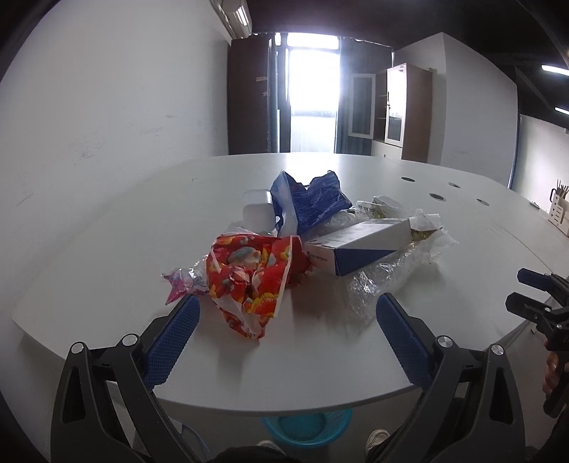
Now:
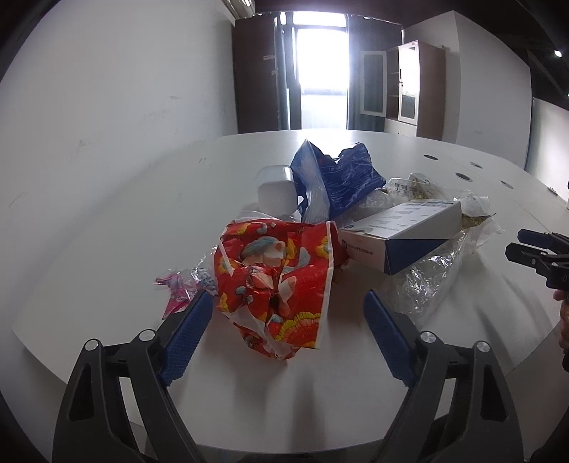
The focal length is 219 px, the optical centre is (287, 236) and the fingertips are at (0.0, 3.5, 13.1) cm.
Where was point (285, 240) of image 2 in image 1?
[261, 250]
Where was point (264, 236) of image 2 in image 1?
[245, 246]
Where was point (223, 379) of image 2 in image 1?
[210, 352]
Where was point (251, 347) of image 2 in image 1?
[232, 327]
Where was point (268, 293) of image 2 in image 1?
[245, 284]
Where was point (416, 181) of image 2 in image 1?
[375, 203]
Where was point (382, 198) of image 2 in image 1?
[345, 218]
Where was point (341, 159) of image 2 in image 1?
[311, 185]
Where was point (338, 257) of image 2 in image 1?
[299, 262]
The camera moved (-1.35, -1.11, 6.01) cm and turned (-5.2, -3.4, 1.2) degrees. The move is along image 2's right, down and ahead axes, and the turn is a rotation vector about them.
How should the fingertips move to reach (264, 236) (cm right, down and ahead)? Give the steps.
In image 1: (245, 246)
Lens distortion: small
With the camera's turn undone = (245, 246) rotated by (5.2, 3.4, -1.2) degrees = (258, 227)
Parallax in y = 227 - 236 = -9 px, too small to triangulate
Depth by eye ≈ 18.6 cm
Right of the camera = (x - centre x) * depth / focal length = (264 - 287) * 18.6 / 219 = -2.0 cm
Down from the camera = (y - centre y) * depth / focal length = (236 - 236) * 18.6 / 219 = 0.0 cm
Offset = (right, down, depth) - fingertips = (-2.0, 0.0, 18.6) - (0.0, 3.5, 13.1) = (-2.0, -3.5, 5.5) cm
Between the fingers? no
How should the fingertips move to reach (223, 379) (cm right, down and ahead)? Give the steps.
In image 1: (210, 352)
Lens distortion: too large to triangulate
Depth by eye ≈ 13.9 cm
Right of the camera ≈ -4.9 cm
Down from the camera ≈ 11.1 cm
Offset = (right, down, depth) - fingertips = (-4.9, 11.1, 13.9) - (0.0, 3.5, 13.1) = (-4.9, 7.6, 0.8) cm
Between the fingers? no
